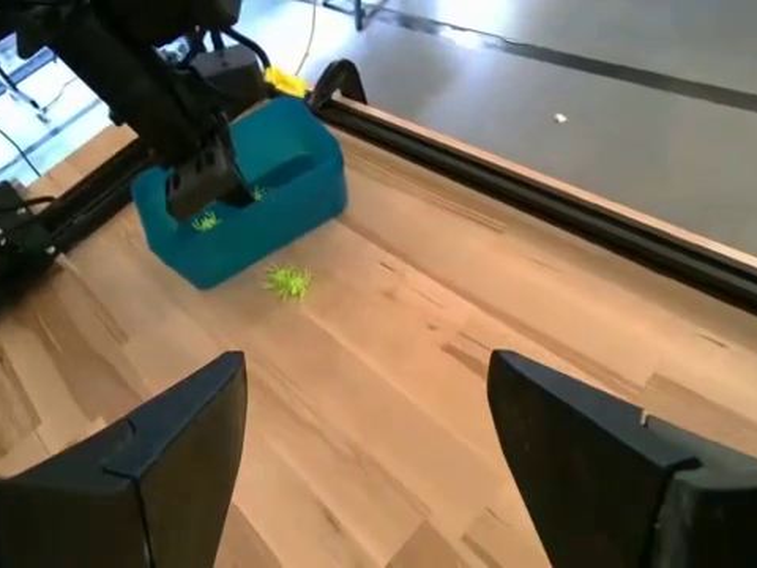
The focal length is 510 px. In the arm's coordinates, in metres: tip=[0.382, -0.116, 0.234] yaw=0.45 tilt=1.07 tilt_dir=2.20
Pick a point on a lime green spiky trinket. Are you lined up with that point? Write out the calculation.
Lime green spiky trinket: at (287, 283)
Where the gripper would land, going straight down: below the picture
Offset right in the picture ~ -0.123 m
Offset up in the picture ~ 0.232 m
Picture right, in the arm's axes = (cos(yaw), sin(yaw)) = (cos(0.45), sin(0.45)) = (0.900, 0.435)
Picture up, in the arm's axes = (-sin(yaw), cos(yaw)) = (-0.435, 0.900)
Move = offset right * picture right + offset up * picture up = -0.123 * (0.900, 0.435) + 0.232 * (-0.435, 0.900) = (-0.212, 0.155) m
New position = tip + move = (0.382, -0.116) + (-0.212, 0.155) = (0.170, 0.039) m
Distance to move = sqrt((-0.212)**2 + 0.155**2) = 0.263 m
Lined up (within 0.02 m)? 0.263 >= 0.02, so no
